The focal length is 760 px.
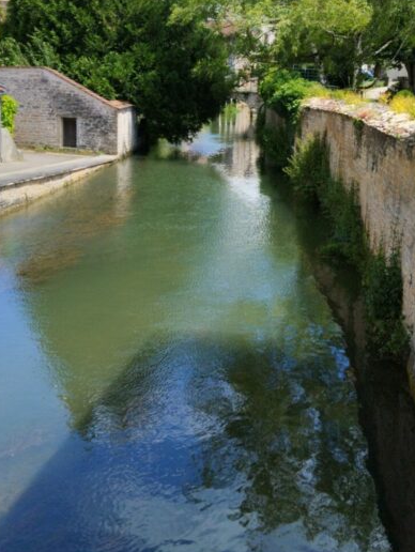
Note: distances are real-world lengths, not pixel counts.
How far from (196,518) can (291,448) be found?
1.35 metres

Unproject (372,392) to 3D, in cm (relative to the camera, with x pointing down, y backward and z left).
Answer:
(116, -811, -168)

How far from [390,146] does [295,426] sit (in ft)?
12.3

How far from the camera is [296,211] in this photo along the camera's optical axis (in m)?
18.2

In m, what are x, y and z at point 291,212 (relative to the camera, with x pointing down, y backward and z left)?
(-1.53, -18.06, -1.99)

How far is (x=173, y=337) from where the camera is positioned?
970cm

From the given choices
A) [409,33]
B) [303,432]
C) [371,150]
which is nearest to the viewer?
[303,432]

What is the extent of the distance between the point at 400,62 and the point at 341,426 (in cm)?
1931

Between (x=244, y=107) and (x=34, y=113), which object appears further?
(x=244, y=107)

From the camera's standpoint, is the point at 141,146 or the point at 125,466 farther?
the point at 141,146

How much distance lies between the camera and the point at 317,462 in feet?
22.4

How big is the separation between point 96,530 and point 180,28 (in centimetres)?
2505

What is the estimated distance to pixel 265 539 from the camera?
228 inches

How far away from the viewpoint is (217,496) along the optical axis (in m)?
6.31

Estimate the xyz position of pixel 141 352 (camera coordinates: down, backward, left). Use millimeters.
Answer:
(896, -9207, 792)

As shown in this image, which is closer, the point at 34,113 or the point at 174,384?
the point at 174,384

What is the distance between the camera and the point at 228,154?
30944 millimetres

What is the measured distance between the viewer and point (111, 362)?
353 inches

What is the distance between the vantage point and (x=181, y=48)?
1115 inches

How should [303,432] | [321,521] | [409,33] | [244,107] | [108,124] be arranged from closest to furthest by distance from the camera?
1. [321,521]
2. [303,432]
3. [409,33]
4. [108,124]
5. [244,107]

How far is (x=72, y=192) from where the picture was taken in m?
20.4

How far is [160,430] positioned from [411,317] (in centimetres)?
275

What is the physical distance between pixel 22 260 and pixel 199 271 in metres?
3.22
